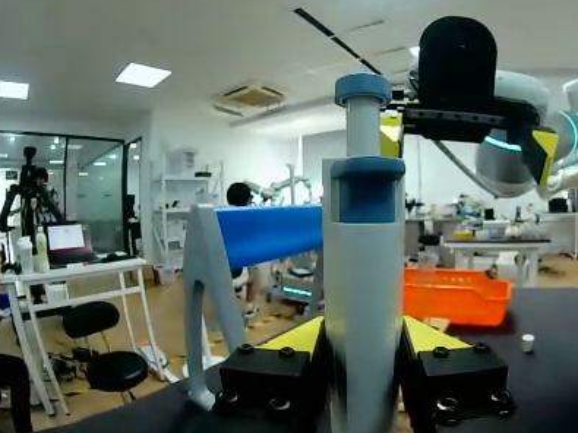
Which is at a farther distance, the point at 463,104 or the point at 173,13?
the point at 173,13

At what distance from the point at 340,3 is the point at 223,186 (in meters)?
3.795

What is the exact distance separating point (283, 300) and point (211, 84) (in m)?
2.865

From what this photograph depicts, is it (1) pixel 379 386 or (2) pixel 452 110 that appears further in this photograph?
(2) pixel 452 110

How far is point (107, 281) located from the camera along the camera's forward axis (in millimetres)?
3763

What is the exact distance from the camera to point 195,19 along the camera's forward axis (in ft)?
7.474

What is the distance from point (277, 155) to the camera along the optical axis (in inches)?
252.66

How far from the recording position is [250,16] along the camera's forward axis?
231.4cm

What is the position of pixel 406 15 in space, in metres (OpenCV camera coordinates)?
(0.923, -1.764, 2.149)

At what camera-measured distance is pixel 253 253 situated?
353 mm

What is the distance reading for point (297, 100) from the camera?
464.6 cm

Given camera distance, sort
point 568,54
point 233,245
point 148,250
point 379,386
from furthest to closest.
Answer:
1. point 148,250
2. point 568,54
3. point 233,245
4. point 379,386

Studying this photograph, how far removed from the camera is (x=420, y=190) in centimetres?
519.2

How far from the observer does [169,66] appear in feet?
10.391

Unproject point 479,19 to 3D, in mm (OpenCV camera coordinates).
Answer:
(1590, -1788, 1972)

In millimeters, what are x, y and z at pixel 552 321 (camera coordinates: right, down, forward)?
(532, 235, 449)

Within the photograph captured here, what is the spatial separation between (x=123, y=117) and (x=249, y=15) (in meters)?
3.656

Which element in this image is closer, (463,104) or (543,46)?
(463,104)

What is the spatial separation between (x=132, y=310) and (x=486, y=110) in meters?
3.390

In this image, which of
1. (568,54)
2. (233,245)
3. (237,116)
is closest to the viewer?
(233,245)

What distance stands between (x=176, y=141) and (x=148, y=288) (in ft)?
7.937

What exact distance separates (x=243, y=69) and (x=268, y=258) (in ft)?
11.693

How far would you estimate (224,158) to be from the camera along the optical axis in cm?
551.0
